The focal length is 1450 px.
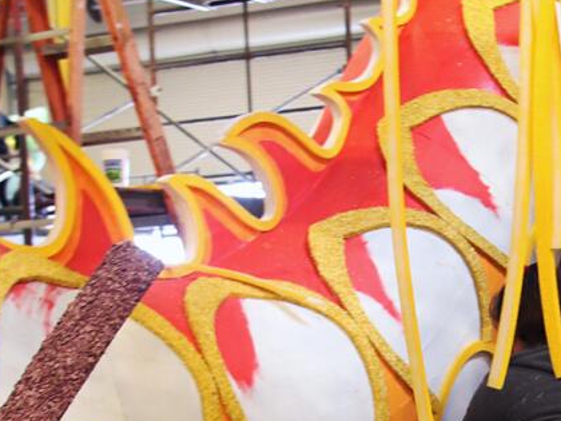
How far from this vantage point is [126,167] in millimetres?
9205

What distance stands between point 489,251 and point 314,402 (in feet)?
3.08

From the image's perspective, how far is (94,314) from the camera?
2.04 metres

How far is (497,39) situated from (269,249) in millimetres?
1165

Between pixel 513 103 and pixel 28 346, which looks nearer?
pixel 28 346

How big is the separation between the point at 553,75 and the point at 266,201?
1.90 metres

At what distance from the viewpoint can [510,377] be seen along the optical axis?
12.4 feet

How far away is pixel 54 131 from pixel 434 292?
1.31 meters

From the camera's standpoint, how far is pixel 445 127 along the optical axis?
4.42m

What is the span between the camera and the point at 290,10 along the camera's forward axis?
14719 mm

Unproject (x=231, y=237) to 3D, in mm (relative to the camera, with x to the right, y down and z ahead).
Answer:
(-132, 73, 3923)

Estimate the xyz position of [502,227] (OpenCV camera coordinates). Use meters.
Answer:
(0.67, 0.05, 4.39)

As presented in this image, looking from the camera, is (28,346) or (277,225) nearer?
(28,346)

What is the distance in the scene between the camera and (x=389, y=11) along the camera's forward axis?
2.40 meters

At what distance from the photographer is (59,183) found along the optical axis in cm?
335

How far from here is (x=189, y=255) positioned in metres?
3.81

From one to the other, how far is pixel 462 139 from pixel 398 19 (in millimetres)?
425

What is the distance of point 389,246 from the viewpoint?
4.08 m

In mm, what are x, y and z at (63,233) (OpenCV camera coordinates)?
(-489, 51, 3260)

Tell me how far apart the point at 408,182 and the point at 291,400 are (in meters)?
0.95
